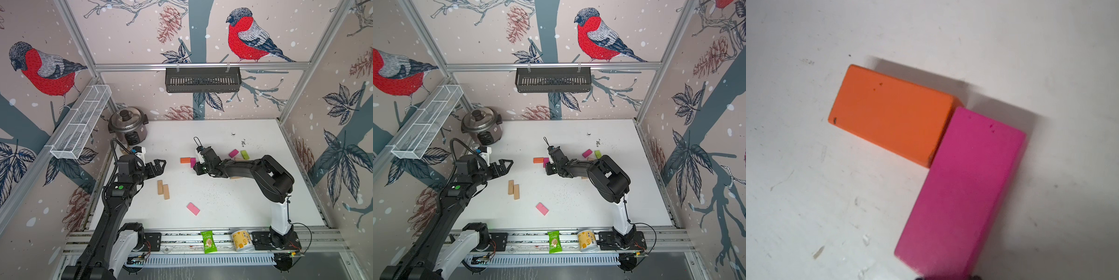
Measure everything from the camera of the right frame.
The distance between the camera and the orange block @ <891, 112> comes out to 10.8 cm.
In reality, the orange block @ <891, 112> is 2.9 cm wide.
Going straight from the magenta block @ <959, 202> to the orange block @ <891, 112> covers 4.6 cm.
